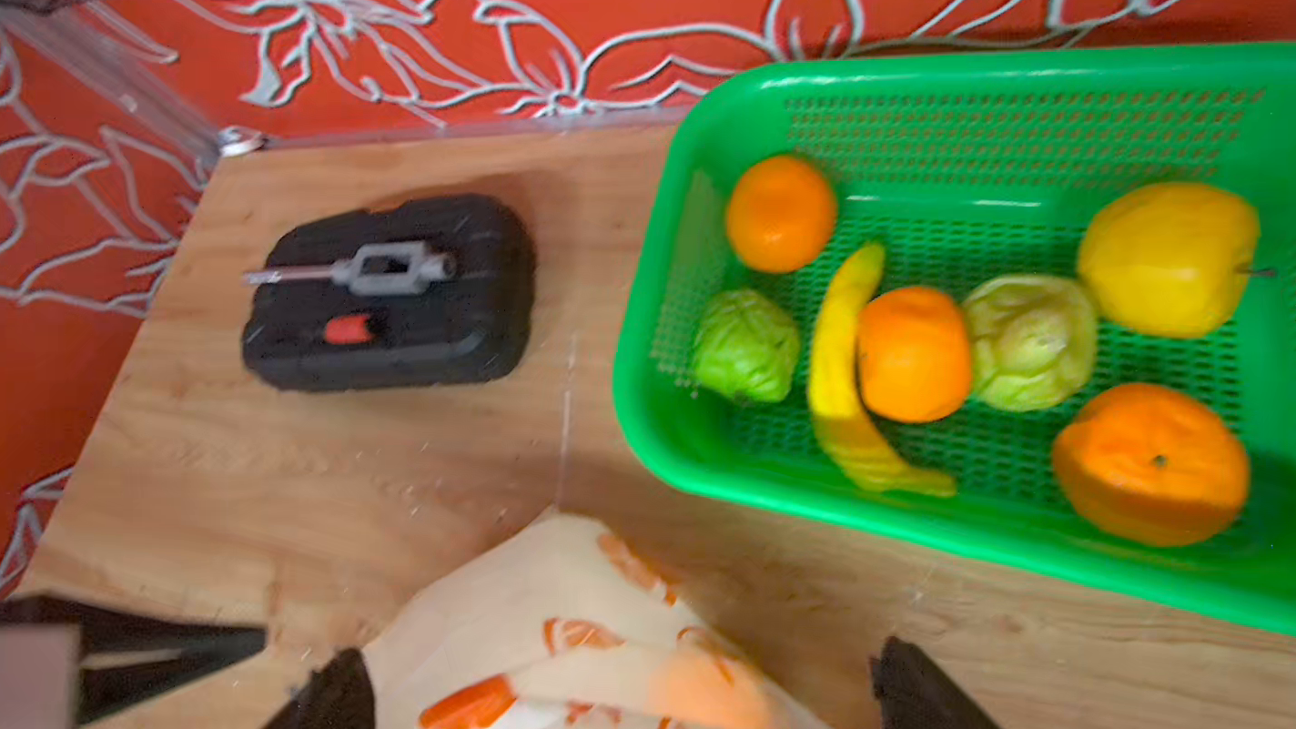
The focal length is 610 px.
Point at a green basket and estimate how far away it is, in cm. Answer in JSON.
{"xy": [907, 528], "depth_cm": 27.8}
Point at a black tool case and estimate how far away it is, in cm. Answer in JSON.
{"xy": [457, 328], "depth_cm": 45.2}
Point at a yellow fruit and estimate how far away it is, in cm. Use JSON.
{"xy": [1169, 257], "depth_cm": 31.2}
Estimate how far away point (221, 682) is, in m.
0.482
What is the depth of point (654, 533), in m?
0.415
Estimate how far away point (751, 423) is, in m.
0.403
